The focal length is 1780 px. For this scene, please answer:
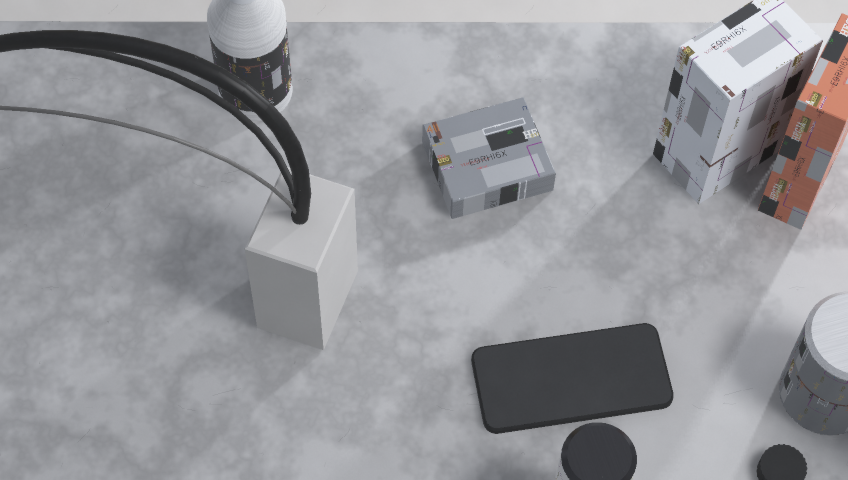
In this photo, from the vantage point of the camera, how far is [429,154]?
1.492 metres

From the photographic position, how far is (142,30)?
1562 mm

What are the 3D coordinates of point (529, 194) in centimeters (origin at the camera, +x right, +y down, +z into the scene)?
(8.8, -3.8, 148.2)

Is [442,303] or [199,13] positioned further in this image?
[199,13]

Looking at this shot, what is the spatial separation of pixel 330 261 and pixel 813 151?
0.384 metres

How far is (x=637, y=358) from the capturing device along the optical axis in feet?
4.621

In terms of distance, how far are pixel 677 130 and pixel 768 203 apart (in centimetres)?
10.0

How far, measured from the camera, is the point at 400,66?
1.548 meters

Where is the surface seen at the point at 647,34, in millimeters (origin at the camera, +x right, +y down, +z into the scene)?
(197, -181, 1567)

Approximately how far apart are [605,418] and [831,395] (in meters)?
0.177

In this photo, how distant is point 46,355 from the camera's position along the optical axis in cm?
141.2

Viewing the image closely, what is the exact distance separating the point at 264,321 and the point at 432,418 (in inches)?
6.05

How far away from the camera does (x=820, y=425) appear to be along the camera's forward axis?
53.97 inches

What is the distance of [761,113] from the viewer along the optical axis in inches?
55.55

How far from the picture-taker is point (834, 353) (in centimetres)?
130.0

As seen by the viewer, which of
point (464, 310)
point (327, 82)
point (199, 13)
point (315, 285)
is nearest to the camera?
point (315, 285)

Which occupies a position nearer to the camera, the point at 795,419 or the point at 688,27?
the point at 795,419

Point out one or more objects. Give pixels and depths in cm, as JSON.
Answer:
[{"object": "phone", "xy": [571, 378], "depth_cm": 139.9}]
